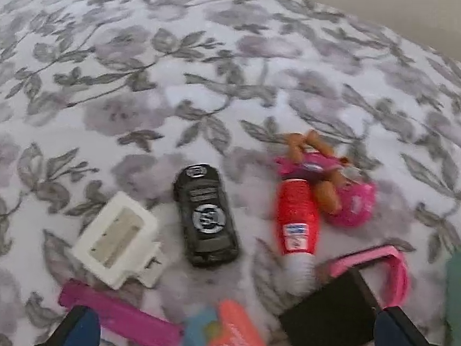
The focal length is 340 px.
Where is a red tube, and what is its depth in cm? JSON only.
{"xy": [295, 221], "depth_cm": 20.8}
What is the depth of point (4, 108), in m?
0.267
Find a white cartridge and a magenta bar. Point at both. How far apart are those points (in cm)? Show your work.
White cartridge: at (119, 243), depth ≈ 19.0 cm
Magenta bar: at (121, 316), depth ≈ 18.4 cm
Offset in the image plane ≈ 4.3 cm
Depth offset = 19.0 - 18.4 = 0.6 cm
Straight-line distance = √(offset in the image plane² + depth offset²) = √(4.3² + 0.6²) = 4.3 cm
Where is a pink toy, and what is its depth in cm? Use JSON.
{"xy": [340, 188], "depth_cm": 20.7}
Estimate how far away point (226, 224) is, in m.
0.199
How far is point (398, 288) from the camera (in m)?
0.196
